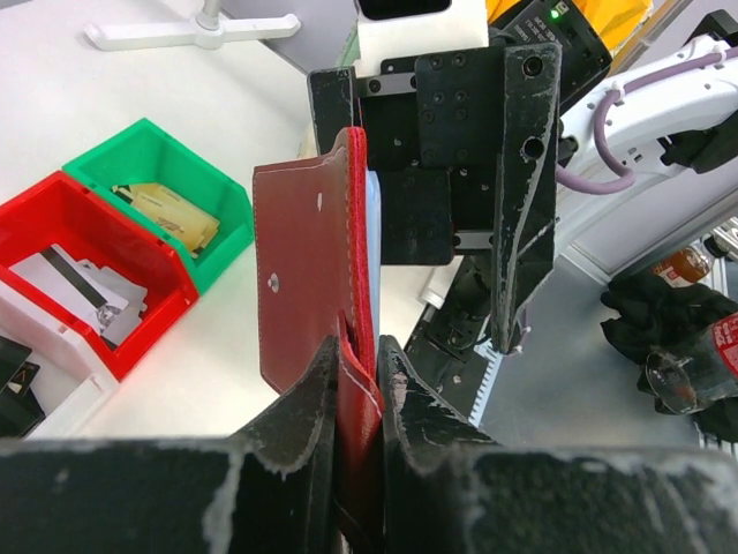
How far does the camera sit from the spot at (674, 49), in cm? Digits only. Answer: 67.4
the spot at (143, 207) or the spot at (646, 91) nearer to camera Answer: spot at (646, 91)
Distance between the spot at (646, 91) and the spot at (143, 207) please
Give it in cm. Digits only. Answer: 51.8
Find the distance between the spot at (128, 60) and the camera. Give it in cm. Digits only. Answer: 70.6
